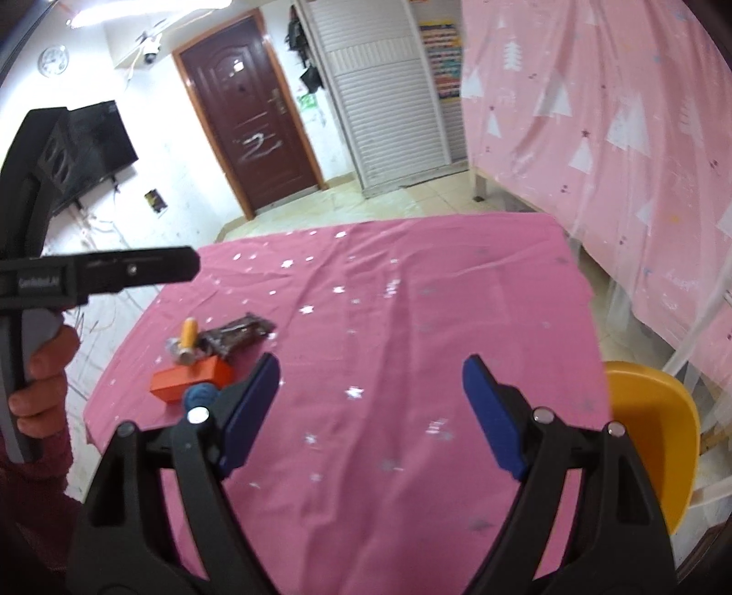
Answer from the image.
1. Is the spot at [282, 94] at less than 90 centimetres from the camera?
No.
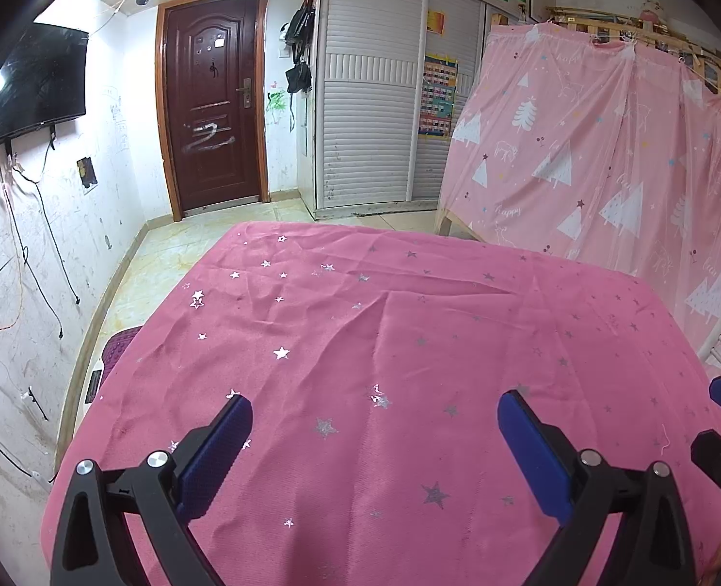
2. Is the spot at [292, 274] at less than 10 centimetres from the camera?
No.
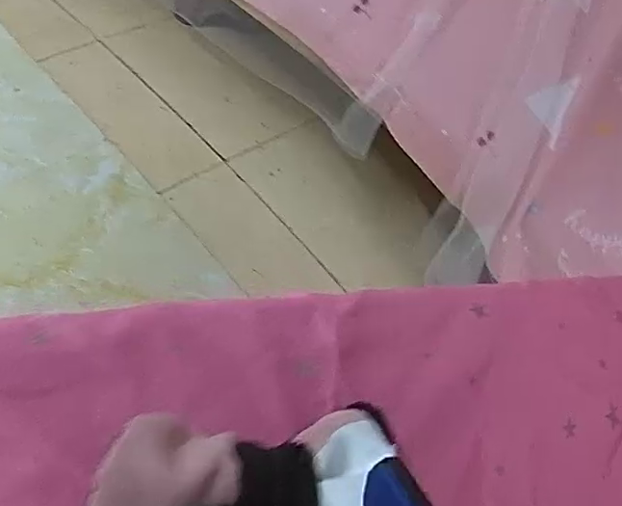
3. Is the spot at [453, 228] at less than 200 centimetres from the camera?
Yes.
